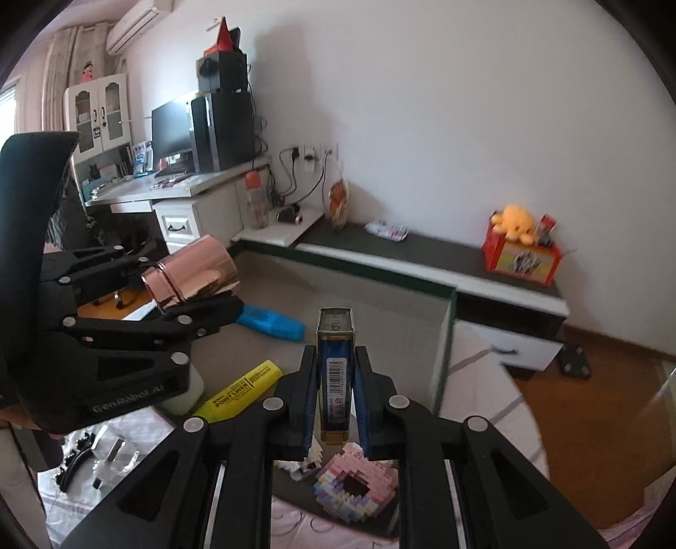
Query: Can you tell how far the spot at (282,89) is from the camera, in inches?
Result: 37.7 in from the camera.
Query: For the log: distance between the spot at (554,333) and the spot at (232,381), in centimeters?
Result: 114.2 cm
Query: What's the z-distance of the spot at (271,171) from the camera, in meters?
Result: It's roughly 1.235 m from the lens.
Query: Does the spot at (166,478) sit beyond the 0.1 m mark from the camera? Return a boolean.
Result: false
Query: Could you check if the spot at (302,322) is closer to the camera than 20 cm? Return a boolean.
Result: false
